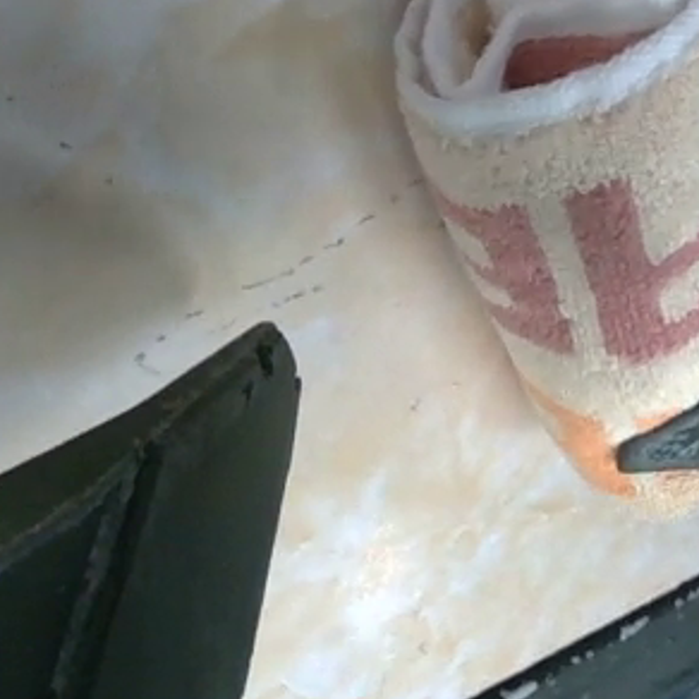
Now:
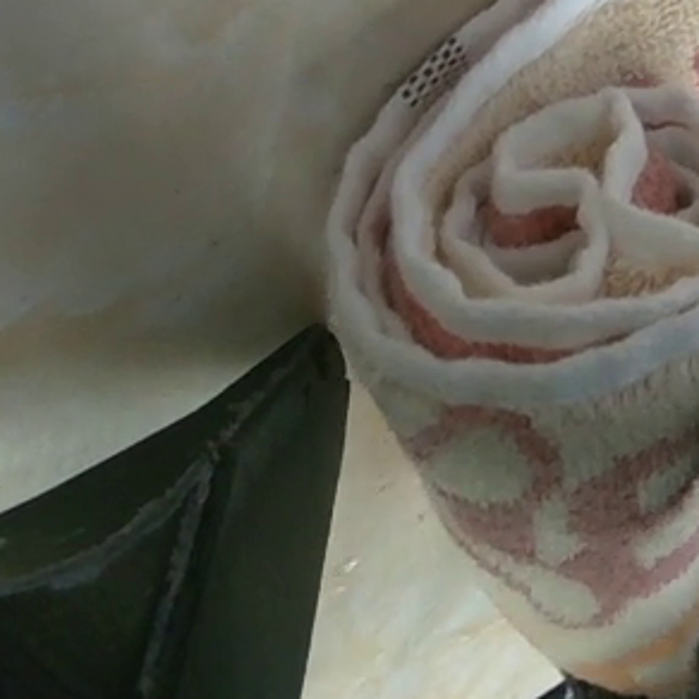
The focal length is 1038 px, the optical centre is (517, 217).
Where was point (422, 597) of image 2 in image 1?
[515, 446]
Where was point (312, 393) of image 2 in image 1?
on the gripper
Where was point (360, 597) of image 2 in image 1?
[470, 422]
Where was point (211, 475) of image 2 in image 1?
on the gripper
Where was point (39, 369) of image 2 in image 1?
[283, 65]
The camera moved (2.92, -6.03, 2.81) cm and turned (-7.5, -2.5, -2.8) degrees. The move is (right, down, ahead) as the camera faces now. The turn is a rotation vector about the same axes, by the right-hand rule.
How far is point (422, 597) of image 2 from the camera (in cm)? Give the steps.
Match in image 1: (515, 446)
Lens distortion: small
With the camera's turn undone = (515, 446) rotated by (7.5, 2.5, 2.8) degrees = (552, 308)
Disparity in y = 308 - 597 = -289 px
Pixels from centre = 308 - 217 = 91 px
Depth = (focal length * move down - pixels from centre * move ahead) / disparity = (1038 * (-6.03) - 91 * 2.81) / (-289) = (-6259.14 - 255.71) / (-289) = -6514.85 / (-289) = 22.5 cm
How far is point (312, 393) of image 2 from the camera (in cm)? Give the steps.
Match in image 1: it moves with the camera, so can't triangulate
Estimated depth ~ 12.7 cm
